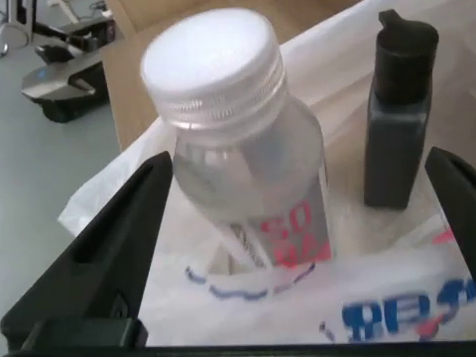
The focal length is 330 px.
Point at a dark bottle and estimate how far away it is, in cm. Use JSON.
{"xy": [399, 109], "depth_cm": 18.9}
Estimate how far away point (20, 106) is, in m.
1.754
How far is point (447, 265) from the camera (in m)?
0.117
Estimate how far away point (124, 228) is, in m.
0.084
